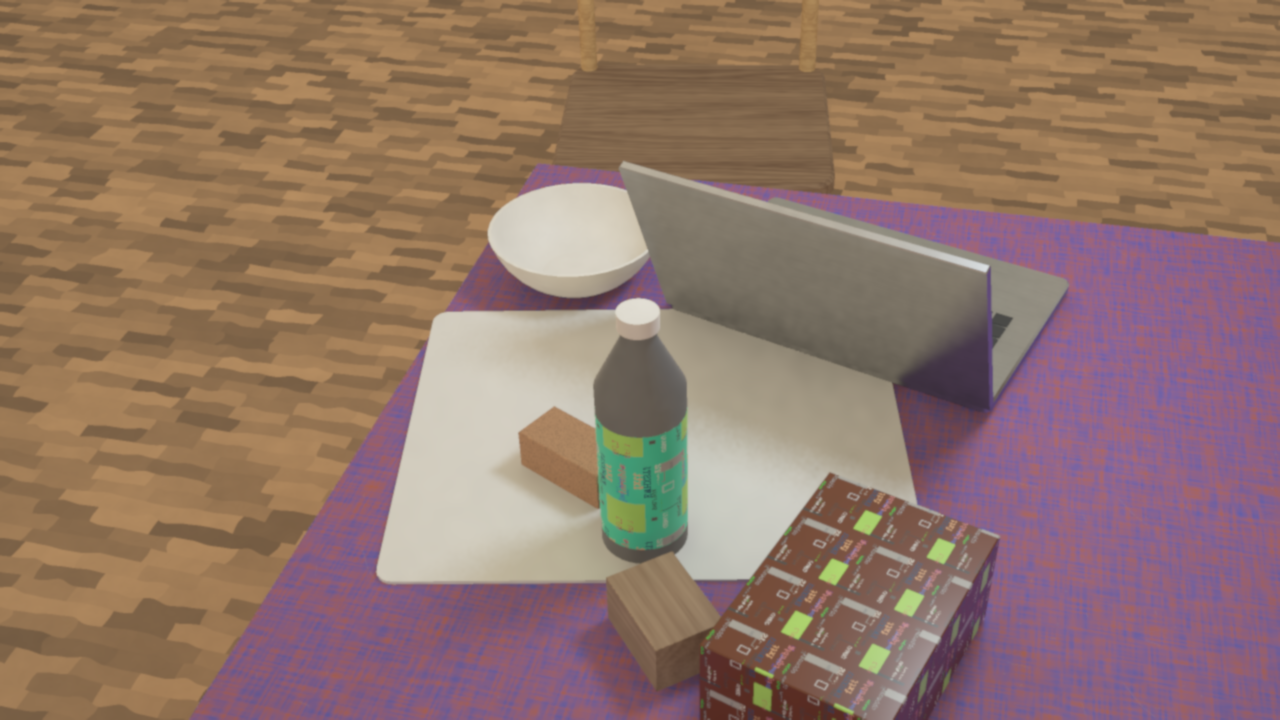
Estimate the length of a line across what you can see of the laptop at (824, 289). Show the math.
Real size ≈ 35.6 cm
Edge pixels: (644, 238), (1031, 348)
Size in pixels = sqrt((1031 - 644)^2 + (348 - 238)^2) = 402 px
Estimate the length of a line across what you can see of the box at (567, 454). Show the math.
Real size ≈ 5.3 cm
Edge pixels: (552, 481), (586, 423)
Size in pixels = sqrt((586 - 552)^2 + (481 - 423)^2) = 67 px
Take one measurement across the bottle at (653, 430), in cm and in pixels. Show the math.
Real size ≈ 6.4 cm
Edge pixels: (596, 432), (687, 430)
Size in pixels = sqrt((687 - 596)^2 + (432 - 430)^2) = 91 px
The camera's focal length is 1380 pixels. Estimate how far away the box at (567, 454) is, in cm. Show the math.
Distance = focal length * real size / size in pixels = 1380 * 5.3 / 67 = 109.2 cm
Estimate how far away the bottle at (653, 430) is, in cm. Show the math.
Distance = focal length * real size / size in pixels = 1380 * 6.4 / 91 = 97.1 cm
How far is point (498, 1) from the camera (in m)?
3.800
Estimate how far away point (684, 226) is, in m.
1.156
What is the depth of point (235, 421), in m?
2.391
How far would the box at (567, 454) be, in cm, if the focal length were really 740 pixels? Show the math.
Distance = focal length * real size / size in pixels = 740 * 5.3 / 67 = 58.5 cm
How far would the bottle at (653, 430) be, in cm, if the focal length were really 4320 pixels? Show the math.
Distance = focal length * real size / size in pixels = 4320 * 6.4 / 91 = 303.8 cm
